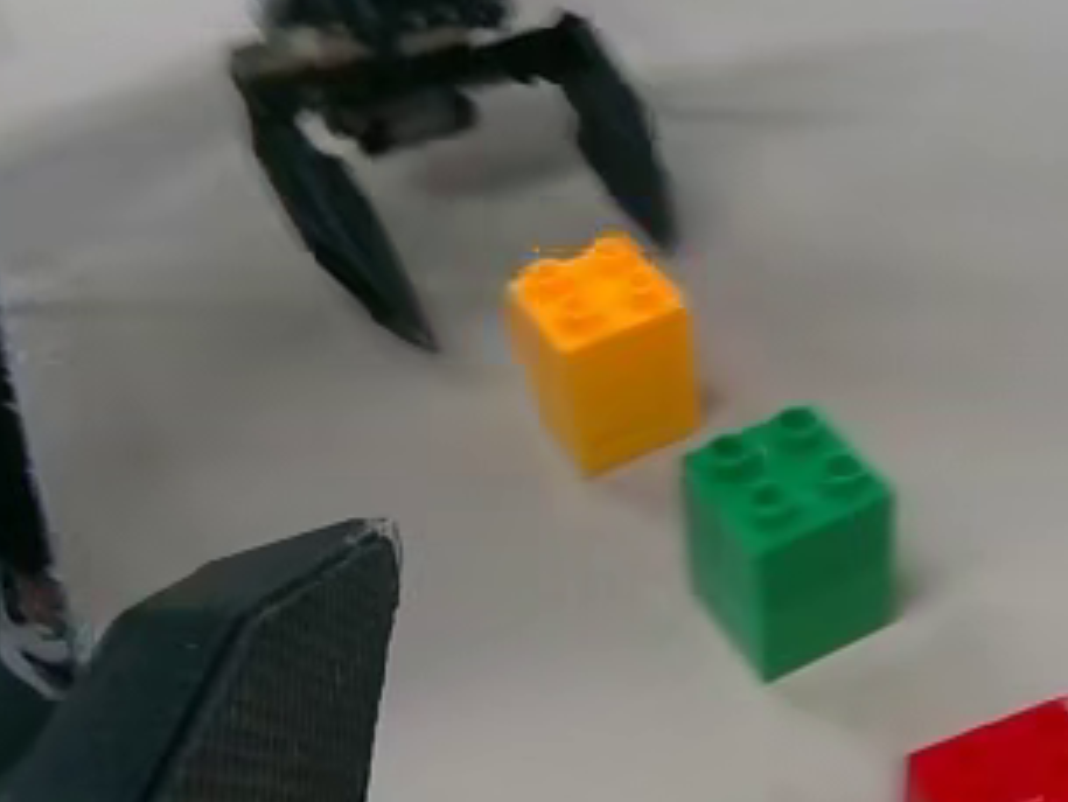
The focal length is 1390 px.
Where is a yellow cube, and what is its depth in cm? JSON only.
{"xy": [597, 316], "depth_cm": 29.3}
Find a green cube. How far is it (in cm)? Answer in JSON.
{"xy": [789, 523], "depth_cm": 24.8}
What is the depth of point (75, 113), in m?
0.450
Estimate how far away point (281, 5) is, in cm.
34.9
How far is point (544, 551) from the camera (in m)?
0.293
